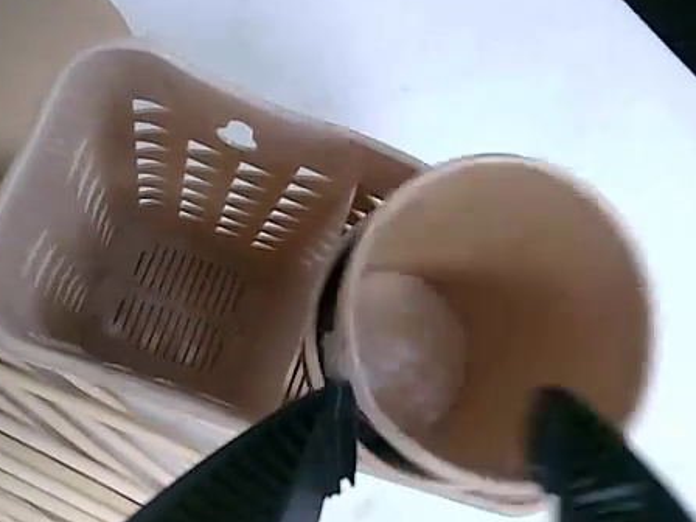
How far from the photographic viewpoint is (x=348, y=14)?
37.4 cm

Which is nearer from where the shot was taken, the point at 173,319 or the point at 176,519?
the point at 176,519

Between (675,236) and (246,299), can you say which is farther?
(675,236)

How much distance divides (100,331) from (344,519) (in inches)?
5.38

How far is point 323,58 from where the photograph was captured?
0.366 m

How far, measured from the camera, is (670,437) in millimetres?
378

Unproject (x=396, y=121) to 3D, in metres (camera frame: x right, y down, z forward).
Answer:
(0.026, -0.073, 0.369)

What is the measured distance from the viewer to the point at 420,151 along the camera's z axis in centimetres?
36.9

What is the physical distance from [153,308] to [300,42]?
0.158 m

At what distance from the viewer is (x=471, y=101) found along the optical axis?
0.382 metres

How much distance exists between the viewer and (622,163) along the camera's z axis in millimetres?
400

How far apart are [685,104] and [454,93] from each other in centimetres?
14.8

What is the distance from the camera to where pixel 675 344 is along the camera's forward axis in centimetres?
39.0

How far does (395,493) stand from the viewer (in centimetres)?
32.9

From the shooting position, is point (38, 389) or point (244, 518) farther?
point (38, 389)

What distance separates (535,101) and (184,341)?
23.2cm

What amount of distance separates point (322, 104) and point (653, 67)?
20.3 cm

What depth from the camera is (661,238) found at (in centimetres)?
39.9

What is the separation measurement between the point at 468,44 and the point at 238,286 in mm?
191

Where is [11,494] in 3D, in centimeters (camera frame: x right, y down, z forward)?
(-13.3, 9.3, 28.2)

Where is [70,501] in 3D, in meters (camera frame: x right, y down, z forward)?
(-0.111, 0.096, 0.285)

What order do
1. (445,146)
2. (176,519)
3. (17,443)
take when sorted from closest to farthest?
(176,519), (17,443), (445,146)

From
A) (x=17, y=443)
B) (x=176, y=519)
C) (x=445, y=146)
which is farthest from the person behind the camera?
(x=445, y=146)
